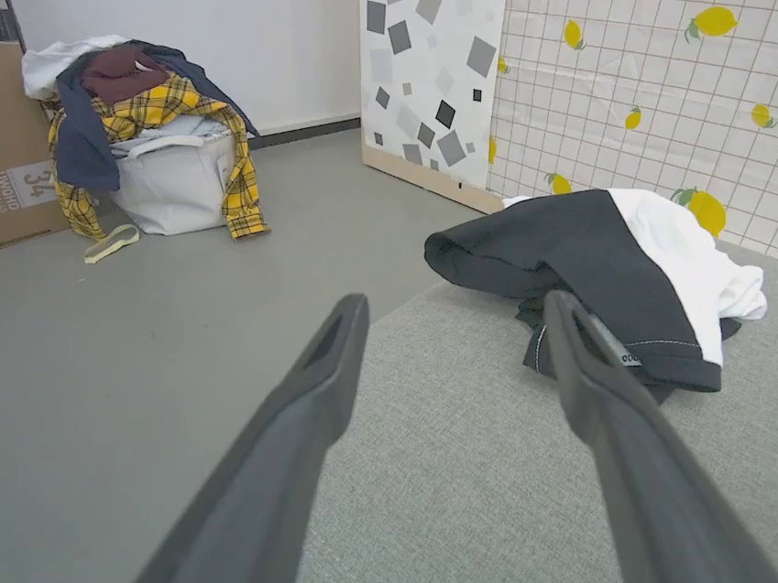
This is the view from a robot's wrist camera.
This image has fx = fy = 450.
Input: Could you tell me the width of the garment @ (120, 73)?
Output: Around 151 mm
